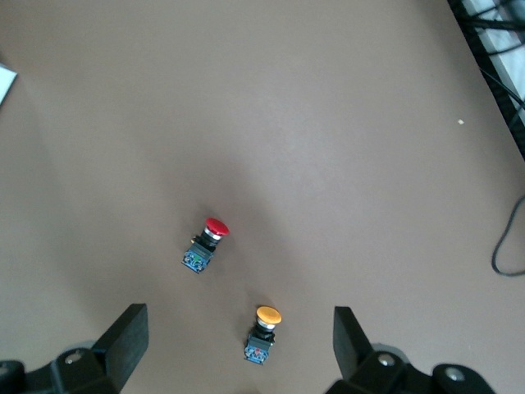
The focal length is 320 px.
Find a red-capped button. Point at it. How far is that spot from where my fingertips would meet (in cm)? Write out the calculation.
Where the fingertips would meet: at (243, 313), depth ≈ 16.4 cm
Red-capped button: at (216, 226), depth ≈ 46.8 cm
Ahead = object depth - fingertip depth = 46.8 - 16.4 = 30.4 cm
Right of the fingertips ≈ -6.0 cm
Down from the fingertips ≈ -1.9 cm
Straight-line distance = √(ahead² + right² + down²) = √(30.4² + (-6.0)² + (-1.9)²) = 31.0 cm
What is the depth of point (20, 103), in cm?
47.9
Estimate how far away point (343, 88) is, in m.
0.465
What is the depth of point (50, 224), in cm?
49.6
